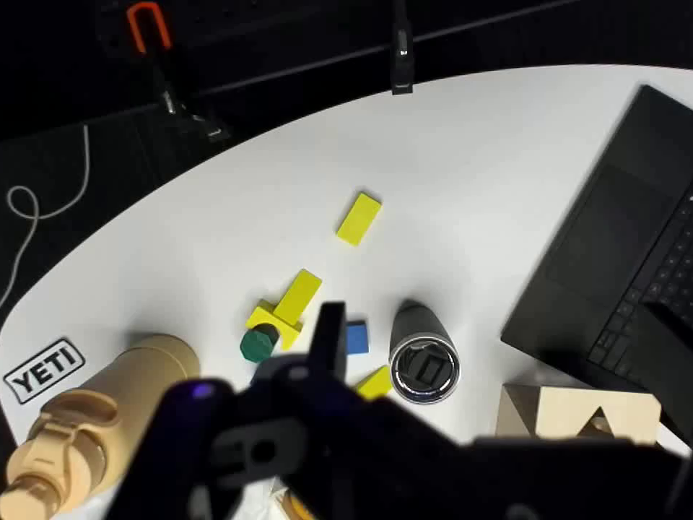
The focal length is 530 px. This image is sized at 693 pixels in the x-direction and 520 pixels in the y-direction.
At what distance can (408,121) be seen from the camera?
0.622 meters

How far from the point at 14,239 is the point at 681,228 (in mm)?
1460

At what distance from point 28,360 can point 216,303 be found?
0.247m

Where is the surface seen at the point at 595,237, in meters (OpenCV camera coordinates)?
(0.311, -0.029, 0.640)

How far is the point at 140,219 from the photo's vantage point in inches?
25.45

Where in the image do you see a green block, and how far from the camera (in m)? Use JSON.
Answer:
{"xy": [258, 344], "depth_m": 0.630}

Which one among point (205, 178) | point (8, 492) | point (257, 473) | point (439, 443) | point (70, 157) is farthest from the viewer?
point (70, 157)

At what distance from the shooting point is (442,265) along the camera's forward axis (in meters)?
0.654

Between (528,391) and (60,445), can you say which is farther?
(528,391)

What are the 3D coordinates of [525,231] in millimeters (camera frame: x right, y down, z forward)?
(222, -35, 642)

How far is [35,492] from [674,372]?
474 mm

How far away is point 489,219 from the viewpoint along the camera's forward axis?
641mm

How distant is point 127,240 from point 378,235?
29.9 centimetres

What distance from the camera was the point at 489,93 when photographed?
0.613m

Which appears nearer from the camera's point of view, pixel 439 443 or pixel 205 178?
pixel 439 443

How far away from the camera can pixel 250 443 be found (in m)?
0.114

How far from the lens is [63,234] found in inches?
54.85

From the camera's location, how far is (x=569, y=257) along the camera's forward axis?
0.646m
